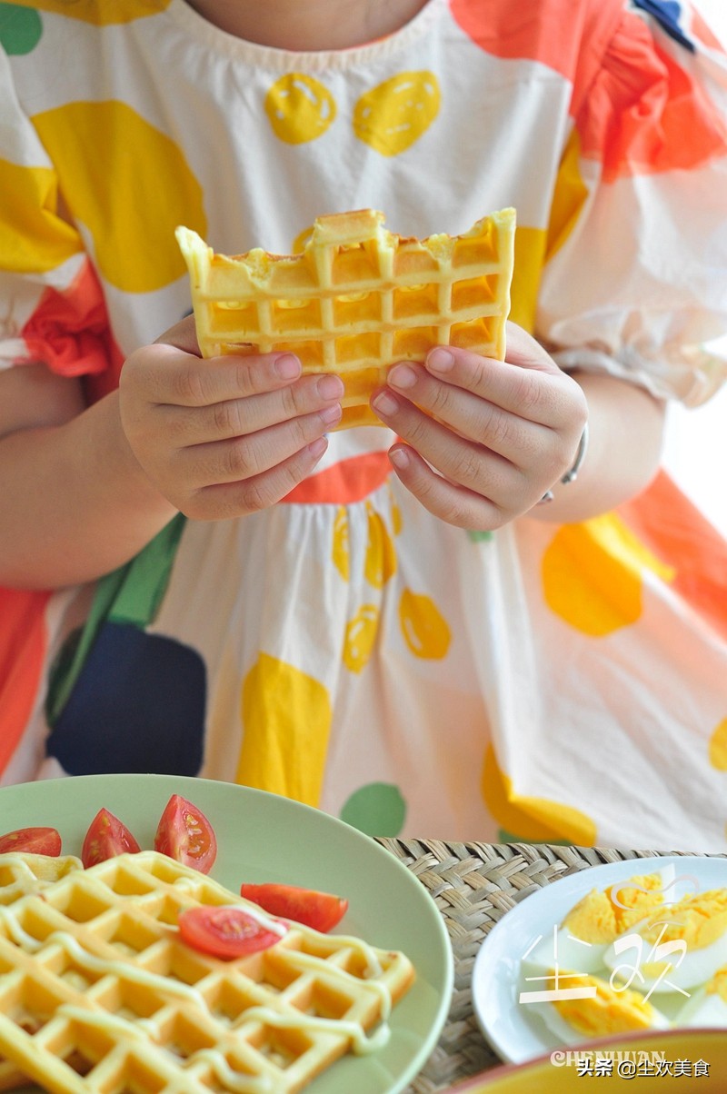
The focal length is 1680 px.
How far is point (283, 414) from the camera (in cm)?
65.0
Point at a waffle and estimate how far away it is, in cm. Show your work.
Position in the image: (357, 298)
Endpoints: (196, 307), (508, 288)
Apparent size = sqrt((508 - 196)^2 + (307 - 288)^2) = 313 px
Real size ≈ 11.5 cm
Depth = focal length * real size / apparent size = 1680 * 11.5 / 313 = 61.7 cm
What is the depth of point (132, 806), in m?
0.619
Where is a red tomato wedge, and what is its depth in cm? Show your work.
Position in the image: (298, 904)
Endpoints: (240, 890), (343, 915)
Apparent size = sqrt((343 - 240)^2 + (915 - 890)^2) = 106 px
Real size ≈ 3.7 cm
Depth = focal length * real size / apparent size = 1680 * 3.7 / 106 = 58.6 cm
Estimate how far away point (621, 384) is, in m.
0.905
